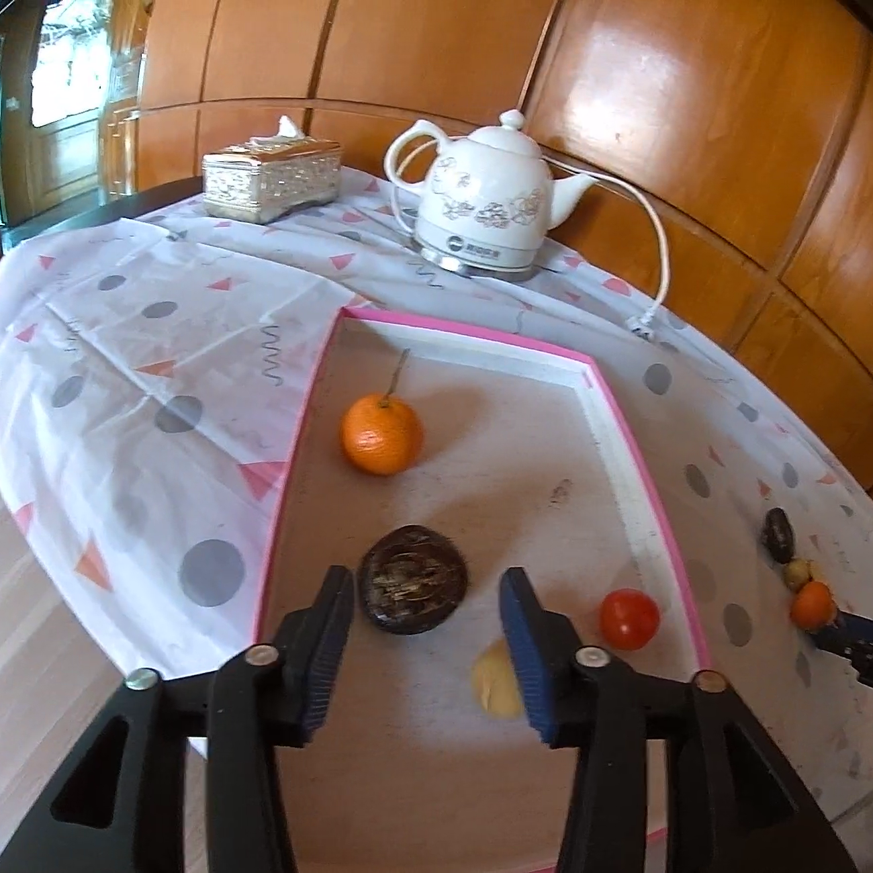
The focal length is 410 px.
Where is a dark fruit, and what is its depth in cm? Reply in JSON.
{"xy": [411, 577], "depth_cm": 15.2}
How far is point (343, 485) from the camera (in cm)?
20.0
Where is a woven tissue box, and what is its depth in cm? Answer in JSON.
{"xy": [265, 177], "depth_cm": 38.1}
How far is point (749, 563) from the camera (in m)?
0.237
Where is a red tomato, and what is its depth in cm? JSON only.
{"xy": [627, 614], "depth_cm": 16.2}
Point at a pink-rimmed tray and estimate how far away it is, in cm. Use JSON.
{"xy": [530, 471], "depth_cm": 23.5}
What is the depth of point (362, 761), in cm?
12.3
